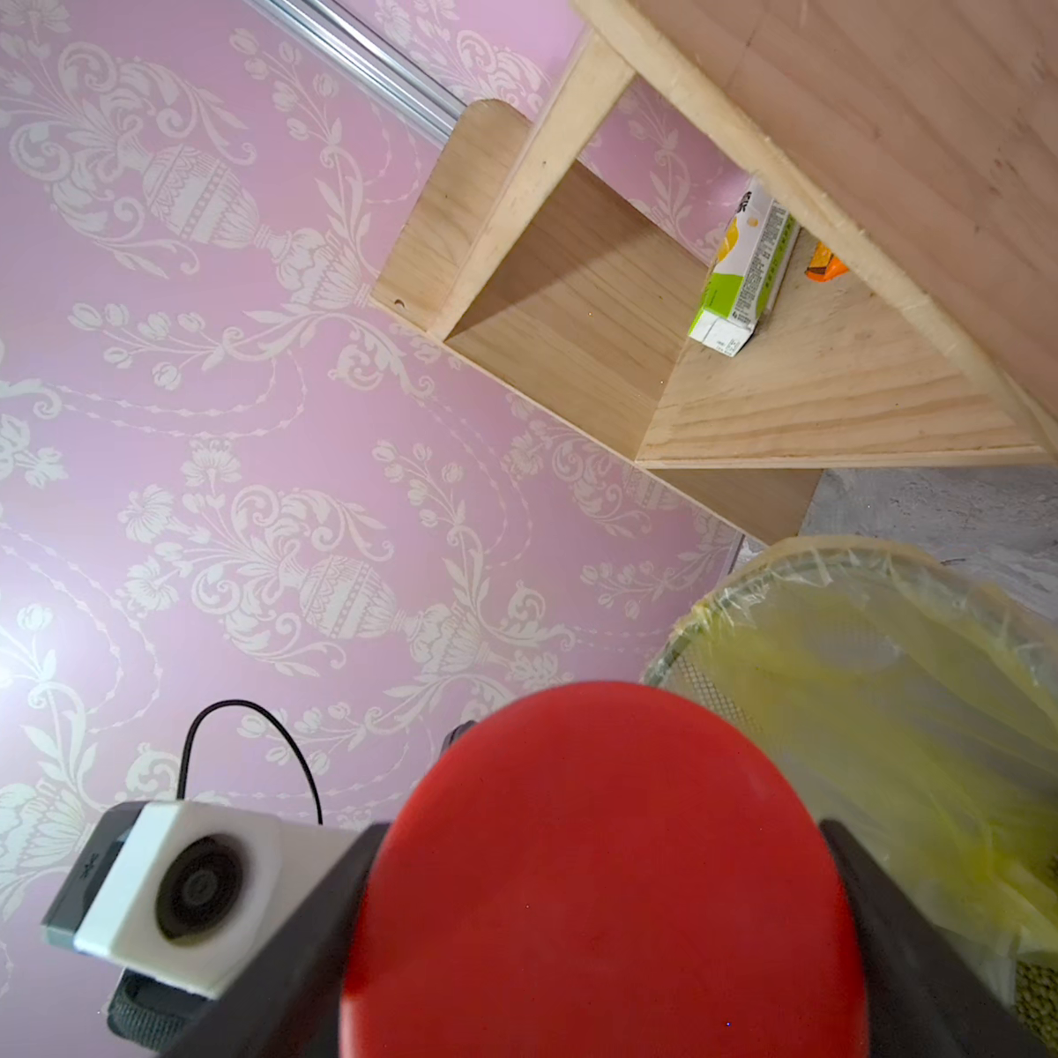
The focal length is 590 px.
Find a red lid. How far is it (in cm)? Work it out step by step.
Position in the image: (608, 901)
Edges: (372, 870), (835, 870)
Size in pixels = 835 − 372 = 463 px
Actual size ≈ 6.1 cm
Distance = focal length × actual size ÷ size in pixels = 590 × 6.1 ÷ 463 = 7.8 cm
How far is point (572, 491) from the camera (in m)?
0.748
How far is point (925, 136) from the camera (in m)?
0.182
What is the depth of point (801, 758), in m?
0.318
